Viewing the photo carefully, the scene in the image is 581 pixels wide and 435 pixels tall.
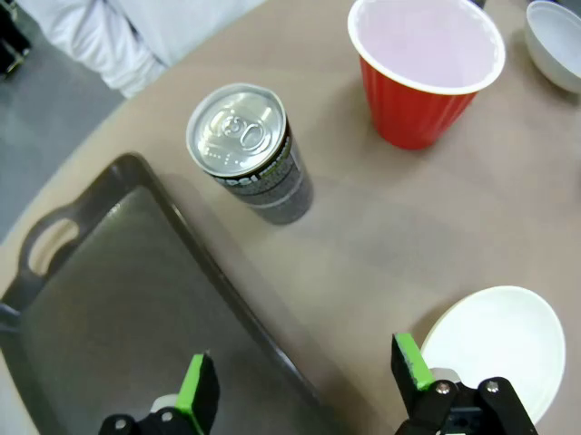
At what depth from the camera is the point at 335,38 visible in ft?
0.944

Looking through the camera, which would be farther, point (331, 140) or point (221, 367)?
point (331, 140)

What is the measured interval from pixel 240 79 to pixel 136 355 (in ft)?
0.881

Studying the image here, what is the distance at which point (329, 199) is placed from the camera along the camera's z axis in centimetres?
25.2

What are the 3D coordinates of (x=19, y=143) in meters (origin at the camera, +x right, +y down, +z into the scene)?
(-1.294, -0.378, 1.160)

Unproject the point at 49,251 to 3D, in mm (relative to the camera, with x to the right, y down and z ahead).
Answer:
(-250, 30, 278)

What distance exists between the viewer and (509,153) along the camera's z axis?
0.236 m

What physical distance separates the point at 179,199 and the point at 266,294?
0.111 meters

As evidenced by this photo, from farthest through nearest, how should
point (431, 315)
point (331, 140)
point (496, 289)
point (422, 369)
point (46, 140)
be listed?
point (46, 140)
point (331, 140)
point (431, 315)
point (496, 289)
point (422, 369)

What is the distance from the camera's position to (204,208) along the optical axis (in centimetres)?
26.6

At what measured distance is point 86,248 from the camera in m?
0.278

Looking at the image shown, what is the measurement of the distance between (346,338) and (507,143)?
0.703ft

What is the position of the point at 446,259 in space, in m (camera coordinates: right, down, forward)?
(0.117, 0.028, 0.228)

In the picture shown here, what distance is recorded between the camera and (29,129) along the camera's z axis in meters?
1.167

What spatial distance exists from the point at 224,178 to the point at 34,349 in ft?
1.040

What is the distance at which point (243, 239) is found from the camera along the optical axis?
255mm

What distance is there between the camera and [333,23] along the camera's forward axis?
0.293 m

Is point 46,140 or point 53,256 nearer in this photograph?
point 53,256

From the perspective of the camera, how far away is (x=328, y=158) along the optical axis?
26.0 cm

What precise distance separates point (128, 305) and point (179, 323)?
5.3 centimetres

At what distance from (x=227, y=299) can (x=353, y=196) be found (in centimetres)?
12.5

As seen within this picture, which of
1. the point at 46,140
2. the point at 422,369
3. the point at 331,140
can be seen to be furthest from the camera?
the point at 46,140

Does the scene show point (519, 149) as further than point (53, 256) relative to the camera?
No
